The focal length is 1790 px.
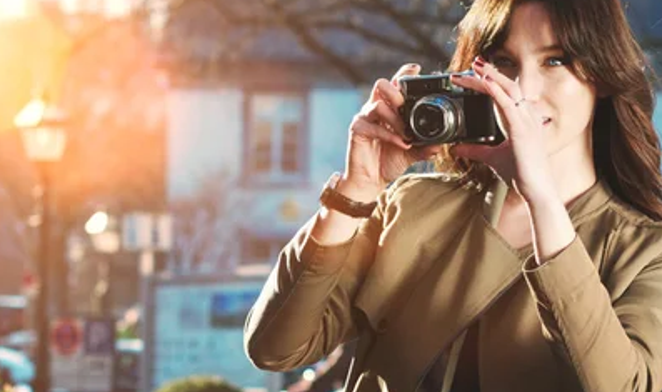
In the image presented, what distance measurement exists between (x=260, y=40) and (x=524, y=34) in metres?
37.2

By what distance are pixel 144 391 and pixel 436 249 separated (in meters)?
17.5

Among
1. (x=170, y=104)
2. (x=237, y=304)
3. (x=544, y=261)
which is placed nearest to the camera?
(x=544, y=261)

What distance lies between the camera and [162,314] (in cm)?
2050

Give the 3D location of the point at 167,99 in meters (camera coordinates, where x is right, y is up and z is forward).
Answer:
(-3.56, 2.11, 39.00)

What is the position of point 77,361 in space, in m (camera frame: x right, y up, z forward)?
(-4.14, -2.70, 29.12)

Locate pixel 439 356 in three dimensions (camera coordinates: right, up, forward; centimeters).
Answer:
(16, -24, 264)

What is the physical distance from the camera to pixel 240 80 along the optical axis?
129 feet

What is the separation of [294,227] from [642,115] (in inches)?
1401

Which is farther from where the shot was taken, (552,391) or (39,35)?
(39,35)

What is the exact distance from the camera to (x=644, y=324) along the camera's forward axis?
8.46 ft

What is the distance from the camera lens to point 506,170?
8.40ft

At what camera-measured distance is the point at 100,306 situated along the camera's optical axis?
41641 mm

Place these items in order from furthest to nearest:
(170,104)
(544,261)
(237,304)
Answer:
(170,104), (237,304), (544,261)

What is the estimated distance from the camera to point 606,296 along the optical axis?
2492 millimetres

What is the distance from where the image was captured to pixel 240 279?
68.6 feet

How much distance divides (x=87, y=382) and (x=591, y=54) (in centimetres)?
2618

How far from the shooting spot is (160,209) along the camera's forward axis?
49473 millimetres

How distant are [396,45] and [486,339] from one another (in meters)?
11.6

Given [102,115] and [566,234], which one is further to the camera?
[102,115]

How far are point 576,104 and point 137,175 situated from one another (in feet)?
152

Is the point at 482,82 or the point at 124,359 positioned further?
the point at 124,359

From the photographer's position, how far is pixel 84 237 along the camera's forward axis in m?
57.8
